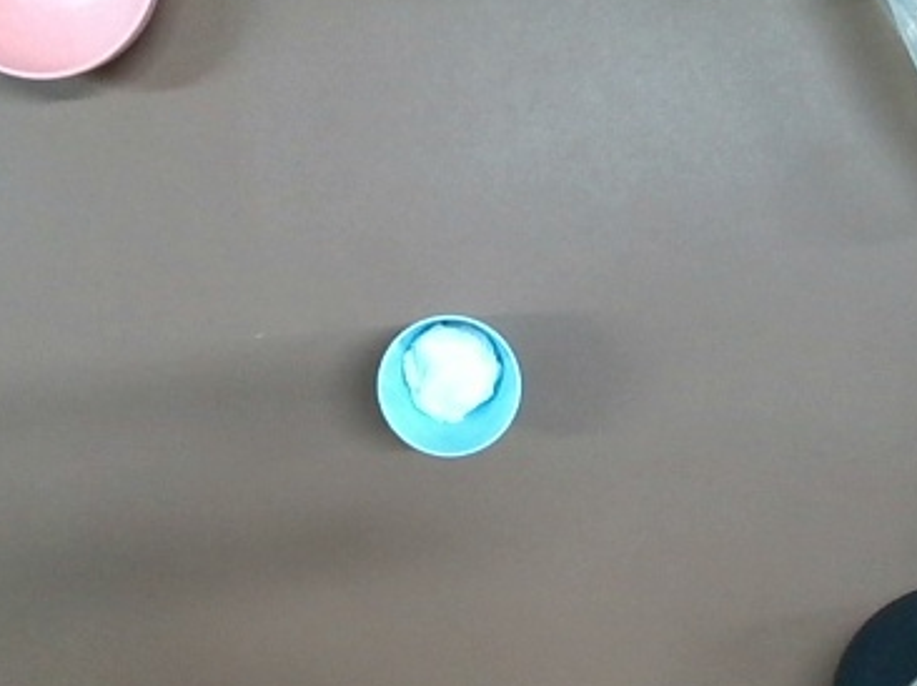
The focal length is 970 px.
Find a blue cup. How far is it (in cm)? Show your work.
Location: (442, 439)
Endpoints: (449, 316), (449, 456)
Span in pixels = 456 - 316 = 140 px
Real span ≈ 8.2 cm
Depth = focal length · real span / span in pixels = 970 · 8.2 / 140 = 56.8 cm
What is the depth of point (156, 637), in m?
0.64
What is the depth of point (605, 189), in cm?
56.9
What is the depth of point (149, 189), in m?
0.57
